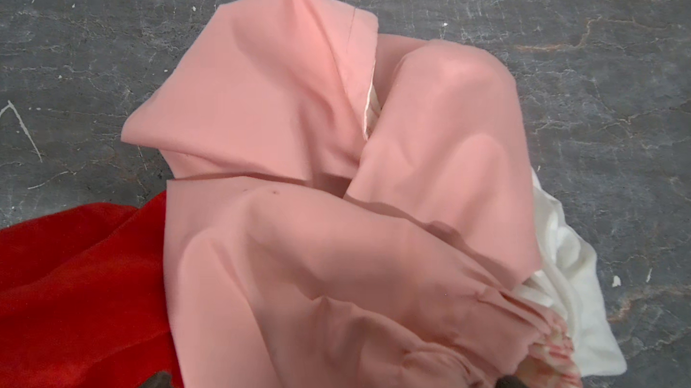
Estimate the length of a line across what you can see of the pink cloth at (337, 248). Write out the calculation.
True size ≈ 17.8 cm
Edges: (165, 286), (532, 206)
Size in pixels = √((532 - 165)² + (286 - 206)²) = 376 px
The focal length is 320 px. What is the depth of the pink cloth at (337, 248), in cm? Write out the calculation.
Distance from the camera = focal length · true size / size in pixels = 320 · 17.8 / 376 = 15.1 cm
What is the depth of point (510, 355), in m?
0.112
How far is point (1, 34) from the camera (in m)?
0.316
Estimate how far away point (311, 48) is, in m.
0.179
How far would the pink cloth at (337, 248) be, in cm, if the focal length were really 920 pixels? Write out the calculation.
Distance from the camera = focal length · true size / size in pixels = 920 · 17.8 / 376 = 43.6 cm
